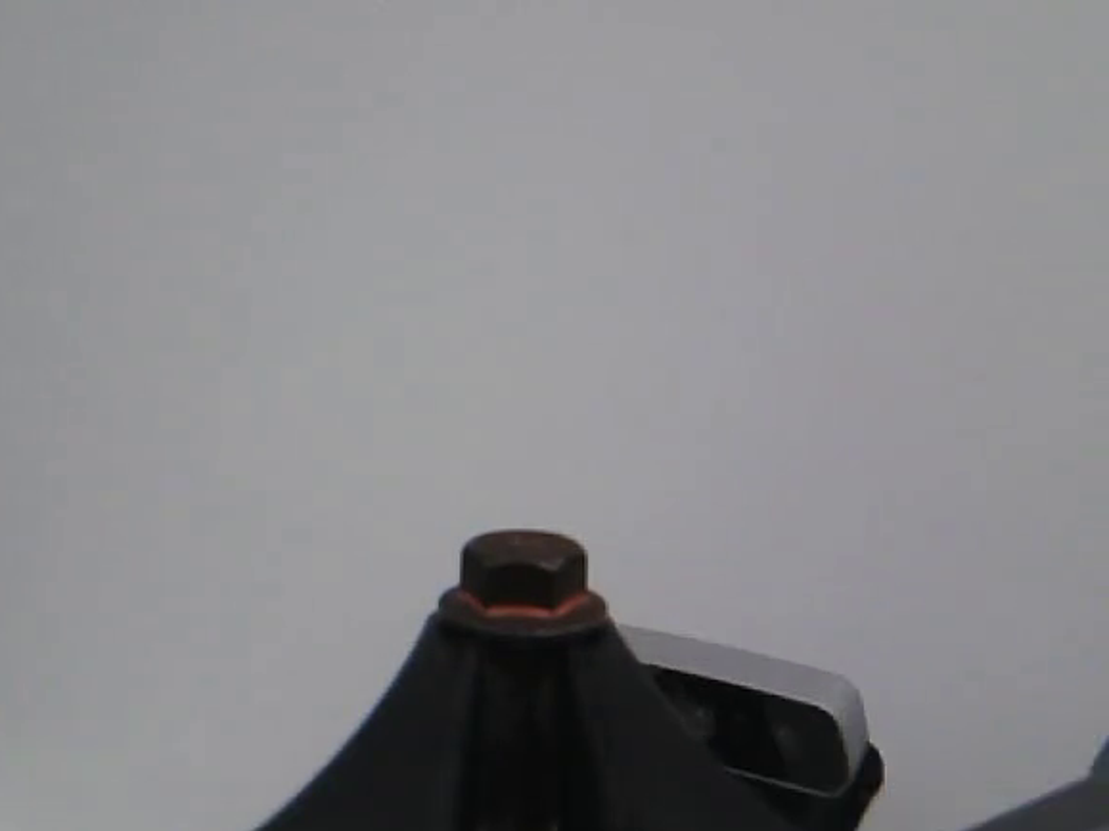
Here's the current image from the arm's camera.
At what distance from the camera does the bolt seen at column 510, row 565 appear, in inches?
Somewhere near 4.3 inches.
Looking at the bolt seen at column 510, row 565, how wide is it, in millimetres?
15 millimetres or so.
